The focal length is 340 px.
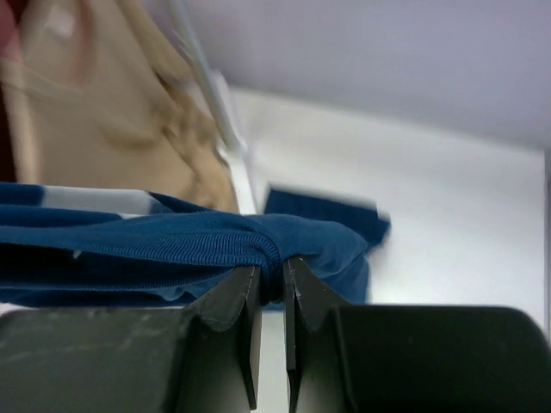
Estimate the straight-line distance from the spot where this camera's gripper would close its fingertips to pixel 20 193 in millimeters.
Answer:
125

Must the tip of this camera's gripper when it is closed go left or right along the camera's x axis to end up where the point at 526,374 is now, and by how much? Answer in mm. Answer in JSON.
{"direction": "right", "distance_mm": 22}

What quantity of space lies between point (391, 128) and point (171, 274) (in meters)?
0.602

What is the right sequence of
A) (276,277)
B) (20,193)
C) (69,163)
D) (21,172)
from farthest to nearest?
(69,163), (21,172), (20,193), (276,277)

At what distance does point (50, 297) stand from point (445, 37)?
587mm

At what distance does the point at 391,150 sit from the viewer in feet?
2.075

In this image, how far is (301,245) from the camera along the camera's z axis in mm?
142

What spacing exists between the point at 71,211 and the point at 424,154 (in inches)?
24.03

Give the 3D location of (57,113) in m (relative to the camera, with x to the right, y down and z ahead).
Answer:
(-0.240, -0.103, 0.374)

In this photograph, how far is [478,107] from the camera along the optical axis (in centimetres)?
60.7

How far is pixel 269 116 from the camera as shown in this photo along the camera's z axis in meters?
0.679

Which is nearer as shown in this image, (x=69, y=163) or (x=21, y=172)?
(x=21, y=172)

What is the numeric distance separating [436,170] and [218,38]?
47.4 cm

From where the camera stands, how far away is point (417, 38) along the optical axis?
522mm

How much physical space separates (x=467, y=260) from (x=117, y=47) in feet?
2.109

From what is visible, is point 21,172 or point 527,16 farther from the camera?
point 527,16

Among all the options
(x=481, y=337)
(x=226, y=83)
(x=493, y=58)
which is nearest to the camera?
(x=481, y=337)

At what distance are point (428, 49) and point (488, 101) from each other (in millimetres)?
156

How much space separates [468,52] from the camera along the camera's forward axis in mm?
518

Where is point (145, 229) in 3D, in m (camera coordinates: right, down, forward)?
(-0.053, 0.010, 0.141)

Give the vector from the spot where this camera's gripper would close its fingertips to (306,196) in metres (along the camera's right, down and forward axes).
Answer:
(0.059, -0.036, 0.451)

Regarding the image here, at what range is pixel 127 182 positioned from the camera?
1.713 ft

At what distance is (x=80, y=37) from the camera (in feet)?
1.378

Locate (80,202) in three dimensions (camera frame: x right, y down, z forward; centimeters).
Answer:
(-9.4, -0.1, 16.4)

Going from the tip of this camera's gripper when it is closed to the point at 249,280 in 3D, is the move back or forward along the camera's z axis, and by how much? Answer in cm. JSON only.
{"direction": "back", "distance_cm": 4.9}

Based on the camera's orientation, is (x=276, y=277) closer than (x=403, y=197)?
Yes

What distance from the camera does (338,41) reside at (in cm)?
57.0
